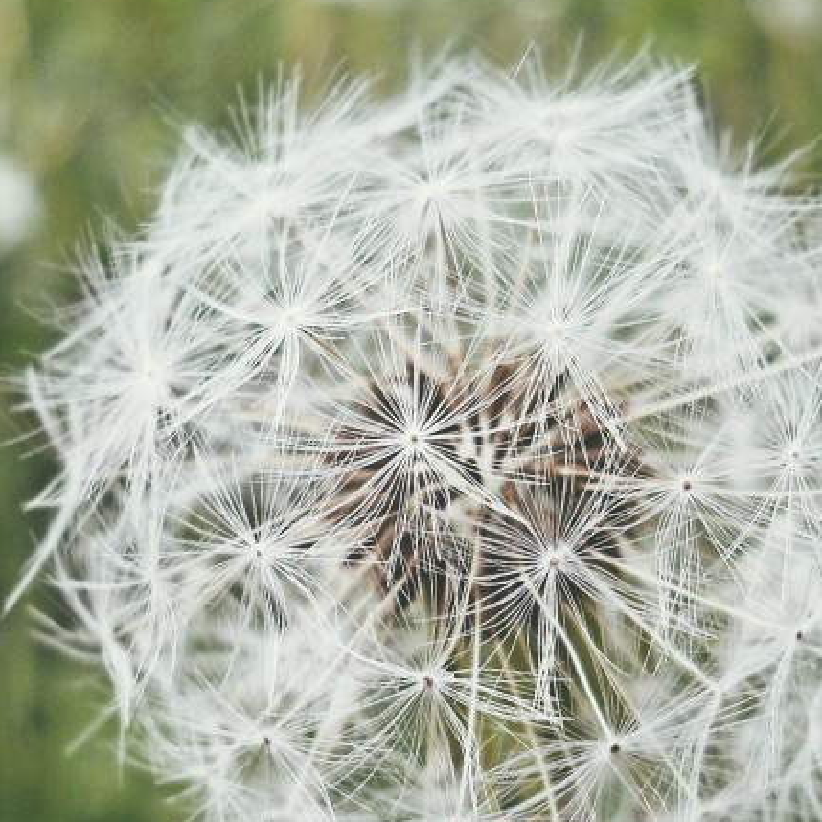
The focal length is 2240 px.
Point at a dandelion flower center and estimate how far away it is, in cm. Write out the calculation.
Position in the image: (478, 489)
Endpoints: (328, 501), (639, 478)
Size in pixels = √((639 - 328)² + (501 - 478)²) = 312 px
Actual size ≈ 1.4 cm
Depth = focal length · actual size / size in pixels = 2240 · 1.4 / 312 = 10.1 cm
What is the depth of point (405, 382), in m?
0.11
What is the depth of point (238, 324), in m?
0.11
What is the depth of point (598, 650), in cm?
10.7
